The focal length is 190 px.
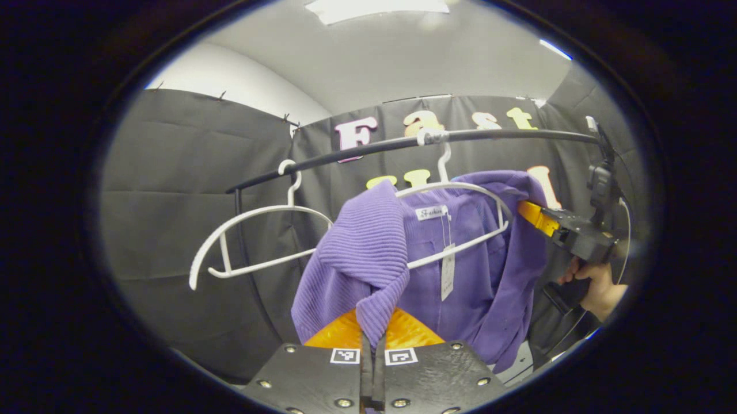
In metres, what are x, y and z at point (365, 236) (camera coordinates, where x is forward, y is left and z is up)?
(0.136, 0.001, -0.023)

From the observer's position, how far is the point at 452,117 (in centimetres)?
93.8

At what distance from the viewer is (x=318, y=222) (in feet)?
3.481

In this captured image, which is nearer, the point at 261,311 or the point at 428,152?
the point at 261,311

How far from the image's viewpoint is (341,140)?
1.152 meters

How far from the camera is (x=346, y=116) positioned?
3.914 feet

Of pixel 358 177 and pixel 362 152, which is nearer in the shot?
pixel 362 152

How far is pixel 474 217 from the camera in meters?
0.258

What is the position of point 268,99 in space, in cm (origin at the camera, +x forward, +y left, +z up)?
(138.4, 103.1, 129.5)

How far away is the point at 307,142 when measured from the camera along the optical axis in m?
1.230

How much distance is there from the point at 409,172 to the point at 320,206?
0.570m

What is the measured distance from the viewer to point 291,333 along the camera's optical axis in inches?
33.62

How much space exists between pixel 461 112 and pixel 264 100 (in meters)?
1.785

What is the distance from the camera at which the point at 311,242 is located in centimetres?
105.0

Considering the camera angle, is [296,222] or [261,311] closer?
[261,311]

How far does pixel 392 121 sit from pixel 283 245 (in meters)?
1.138

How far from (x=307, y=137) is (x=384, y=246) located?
137.0 cm

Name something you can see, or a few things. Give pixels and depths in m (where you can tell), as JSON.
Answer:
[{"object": "empty white hanger", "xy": [253, 242]}, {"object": "purple ribbed garment", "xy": [368, 242], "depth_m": 0.131}, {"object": "black rail", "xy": [506, 134], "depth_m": 0.208}]
